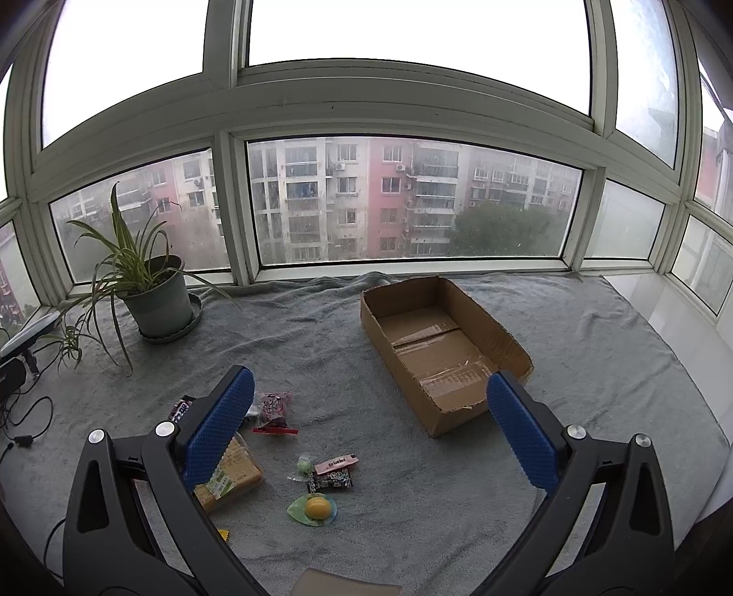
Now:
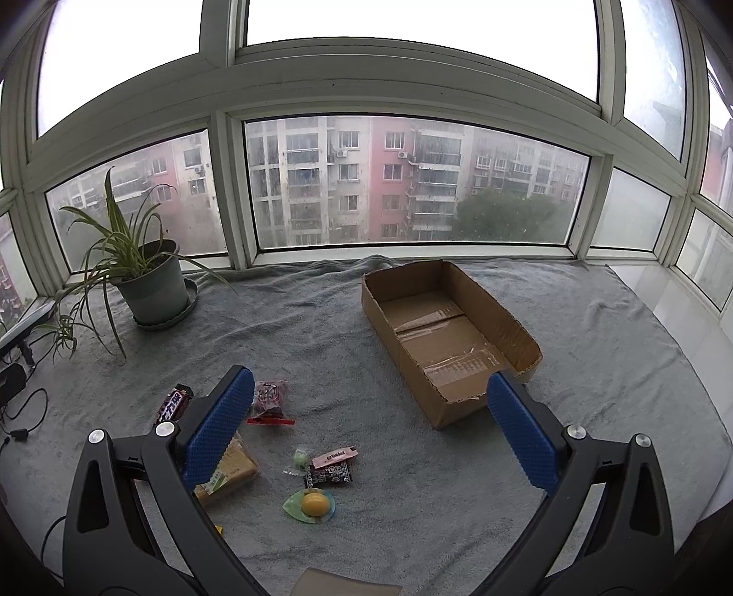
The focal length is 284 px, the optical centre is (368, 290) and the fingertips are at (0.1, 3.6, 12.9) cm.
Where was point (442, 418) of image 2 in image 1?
[437, 427]
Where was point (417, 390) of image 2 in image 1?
[414, 401]
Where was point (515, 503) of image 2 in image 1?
[508, 506]
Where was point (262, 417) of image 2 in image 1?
[266, 427]
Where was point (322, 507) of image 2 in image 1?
[324, 511]
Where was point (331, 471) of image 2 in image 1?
[333, 476]
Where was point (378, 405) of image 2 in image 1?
[376, 416]
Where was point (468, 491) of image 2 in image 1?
[463, 495]
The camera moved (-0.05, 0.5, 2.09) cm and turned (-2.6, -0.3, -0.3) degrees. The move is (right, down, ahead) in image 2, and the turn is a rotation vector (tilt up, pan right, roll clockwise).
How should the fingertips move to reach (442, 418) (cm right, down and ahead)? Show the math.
Match in image 1: (437, 427)
Lens distortion: too large to triangulate
Estimated depth ≈ 28.1 cm
Right of the camera ≈ 8.1 cm
Down from the camera ≈ 14.0 cm
Offset = (right, down, depth) - fingertips = (8.1, 14.0, 28.1) - (0.1, 3.6, 12.9) = (8.0, 10.4, 15.2) cm
Between the fingers? no
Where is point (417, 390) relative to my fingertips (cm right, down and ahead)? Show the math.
Match in image 1: (414, 401)
Lens distortion: small
Without the rotation = (414, 401) rotated by (2.6, 0.3, 0.3) degrees = (414, 387)
Parallax in x = 414 - 417 = -3 px, too small to triangulate
Estimated depth ≈ 32.2 cm
Right of the camera ≈ 5.9 cm
Down from the camera ≈ 12.1 cm
Offset = (right, down, depth) - fingertips = (5.9, 12.1, 32.2) - (0.1, 3.6, 12.9) = (5.8, 8.5, 19.3) cm
Between the fingers? no
